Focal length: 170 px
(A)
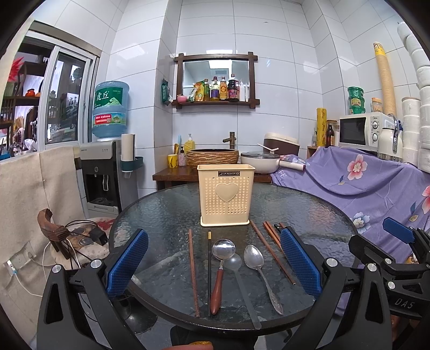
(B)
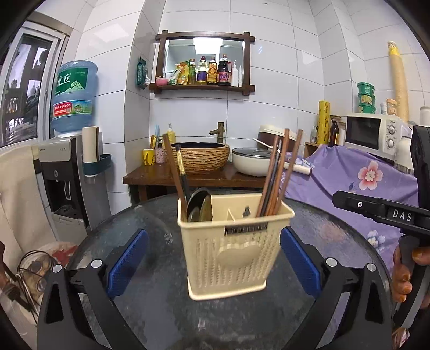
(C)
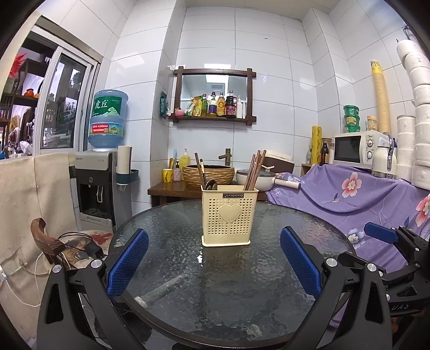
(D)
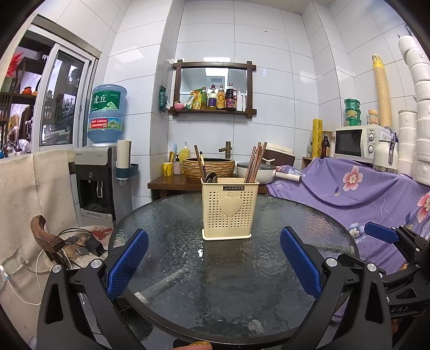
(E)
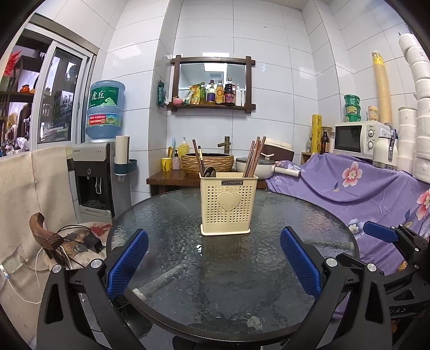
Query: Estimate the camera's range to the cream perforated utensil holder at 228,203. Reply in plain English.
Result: About 0.40 meters from the camera.
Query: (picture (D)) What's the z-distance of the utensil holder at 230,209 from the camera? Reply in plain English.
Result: Approximately 0.41 meters.
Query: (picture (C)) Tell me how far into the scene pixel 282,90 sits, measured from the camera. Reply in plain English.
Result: Close to 1.37 meters.
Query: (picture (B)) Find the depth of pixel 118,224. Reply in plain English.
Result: The camera is 0.40 meters from pixel 118,224.
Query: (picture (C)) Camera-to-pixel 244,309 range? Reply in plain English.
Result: Its depth is about 0.21 meters.
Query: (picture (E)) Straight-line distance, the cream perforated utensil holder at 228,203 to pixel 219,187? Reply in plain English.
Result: It comes to 0.05 meters.
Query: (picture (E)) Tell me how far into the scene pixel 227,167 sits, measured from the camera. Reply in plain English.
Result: Roughly 1.14 meters from the viewpoint.
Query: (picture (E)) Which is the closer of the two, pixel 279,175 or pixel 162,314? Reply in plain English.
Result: Pixel 162,314 is nearer.
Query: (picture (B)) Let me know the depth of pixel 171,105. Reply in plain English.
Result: Depth: 1.12 meters.
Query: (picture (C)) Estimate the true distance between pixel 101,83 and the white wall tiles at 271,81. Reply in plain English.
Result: Roughly 1.57 meters in a straight line.
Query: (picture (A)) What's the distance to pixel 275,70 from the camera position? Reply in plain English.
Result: Pixel 275,70 sits about 1.25 meters away.
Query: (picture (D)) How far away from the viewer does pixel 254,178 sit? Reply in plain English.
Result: Estimated at 0.44 meters.
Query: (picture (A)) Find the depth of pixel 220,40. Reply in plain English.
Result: Pixel 220,40 sits about 1.20 meters away.
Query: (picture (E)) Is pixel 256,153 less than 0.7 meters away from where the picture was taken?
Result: Yep
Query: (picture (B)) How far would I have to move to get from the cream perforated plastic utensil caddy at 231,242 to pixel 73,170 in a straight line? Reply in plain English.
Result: That's roughly 0.78 meters.
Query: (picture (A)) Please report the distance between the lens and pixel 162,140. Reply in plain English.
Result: Around 1.26 meters.
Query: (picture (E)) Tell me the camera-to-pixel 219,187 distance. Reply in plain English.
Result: It's 0.39 meters away.
